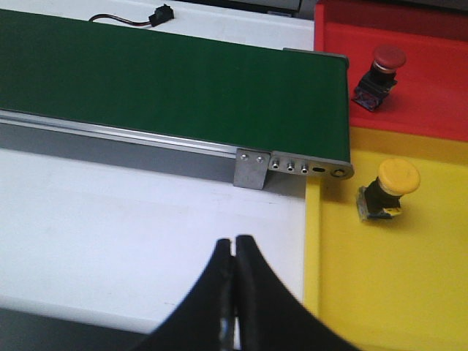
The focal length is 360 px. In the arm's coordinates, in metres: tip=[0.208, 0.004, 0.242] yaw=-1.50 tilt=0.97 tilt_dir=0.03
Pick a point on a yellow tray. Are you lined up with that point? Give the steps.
Yellow tray: at (395, 278)
Where the gripper would land if it went straight down: below the image
Gap right in the image ≈ 0.166 m
Gap up in the image ≈ 0.072 m
Image right, in the arm's axes = (cos(yaw), sin(yaw)) = (cos(-1.50), sin(-1.50)) = (0.071, -0.997)
Image up, in the arm's axes = (-sin(yaw), cos(yaw)) = (0.997, 0.071)
Move = gap right * image right + gap up * image up = 0.166 * (0.071, -0.997) + 0.072 * (0.997, 0.071) = (0.084, -0.160) m
Goal = tip + move = (0.208, 0.004) + (0.084, -0.160) = (0.292, -0.156) m
Length of the move = sqrt(0.084^2 + (-0.160)^2) = 0.181 m
Lined up (within 0.02 m)? 0.181 >= 0.02, so no
